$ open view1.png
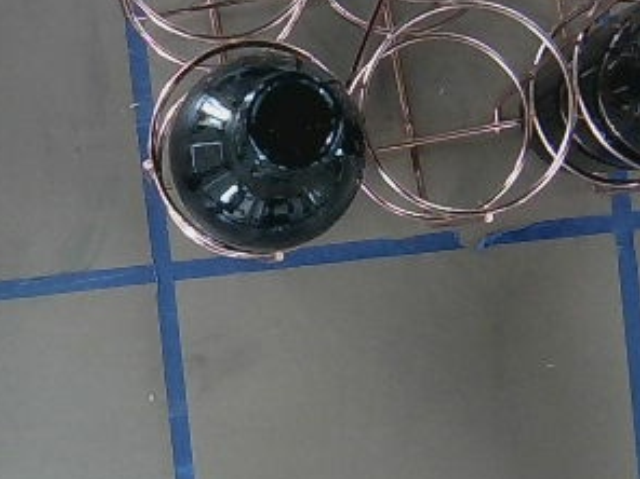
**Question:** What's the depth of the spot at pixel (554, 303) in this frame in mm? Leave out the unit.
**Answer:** 532

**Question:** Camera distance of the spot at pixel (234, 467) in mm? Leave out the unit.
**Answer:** 513

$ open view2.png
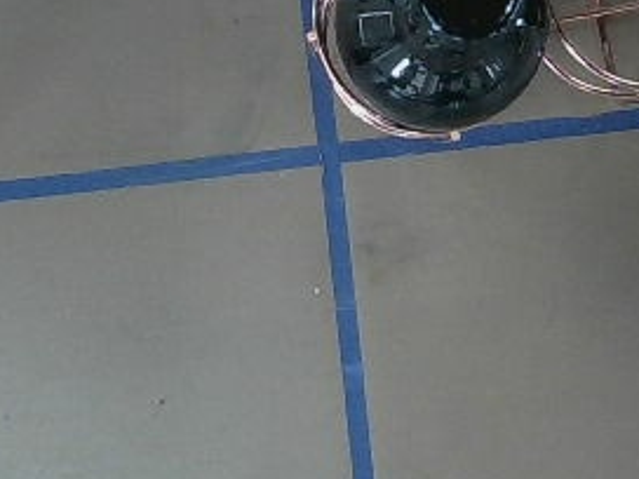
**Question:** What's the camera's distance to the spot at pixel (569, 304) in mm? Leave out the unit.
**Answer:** 516

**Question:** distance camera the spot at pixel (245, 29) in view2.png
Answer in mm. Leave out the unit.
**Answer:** 514

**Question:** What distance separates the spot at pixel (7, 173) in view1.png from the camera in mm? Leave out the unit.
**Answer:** 505

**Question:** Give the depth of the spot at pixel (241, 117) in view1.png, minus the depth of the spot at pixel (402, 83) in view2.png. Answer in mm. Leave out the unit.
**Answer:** -80

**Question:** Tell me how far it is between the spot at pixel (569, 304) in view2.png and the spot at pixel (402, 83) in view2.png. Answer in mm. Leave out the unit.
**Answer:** 208

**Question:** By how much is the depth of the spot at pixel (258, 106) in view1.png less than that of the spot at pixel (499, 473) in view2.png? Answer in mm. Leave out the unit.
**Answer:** 263

